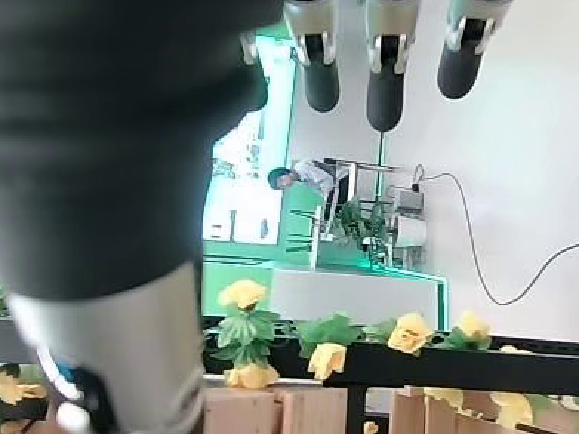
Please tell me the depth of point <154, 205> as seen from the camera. 6.4 centimeters
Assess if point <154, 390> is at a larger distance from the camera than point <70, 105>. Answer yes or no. Yes
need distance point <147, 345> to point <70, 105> 3.9 centimeters
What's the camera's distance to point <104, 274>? 6.6 centimeters
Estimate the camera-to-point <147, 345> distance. 7.5 centimeters
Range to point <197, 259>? 7.5 centimeters
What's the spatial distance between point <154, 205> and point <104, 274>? 1.2 centimeters
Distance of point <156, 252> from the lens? 6.8 centimeters
